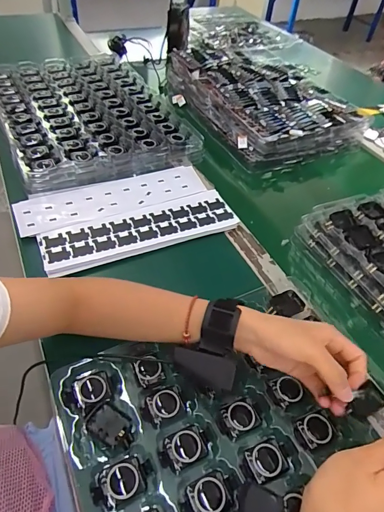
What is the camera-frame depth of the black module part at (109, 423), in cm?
35.9
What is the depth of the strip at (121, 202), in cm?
61.4
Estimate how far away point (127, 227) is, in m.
0.561
